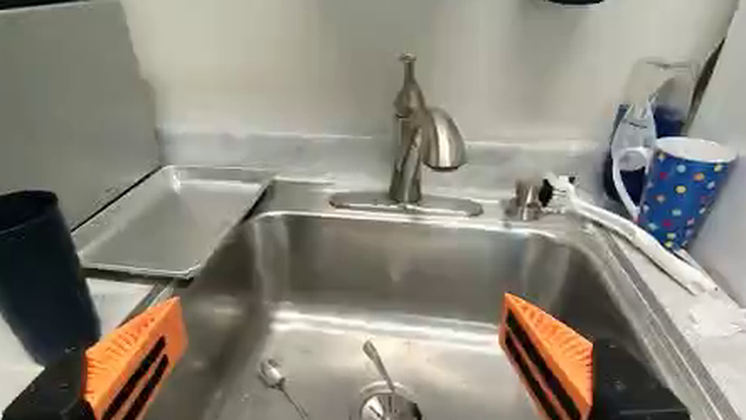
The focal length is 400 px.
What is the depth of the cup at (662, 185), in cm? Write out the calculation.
Actual size ≈ 13.5 cm
Opposite edges: (641, 224), (689, 137)
Size in pixels = √((689 - 641)² + (224 - 137)²) = 99 px
Depth = focal length × actual size / size in pixels = 400 × 13.5 / 99 = 54.5 cm
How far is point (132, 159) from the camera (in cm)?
71.1
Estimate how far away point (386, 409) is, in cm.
61.1
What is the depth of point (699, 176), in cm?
51.2
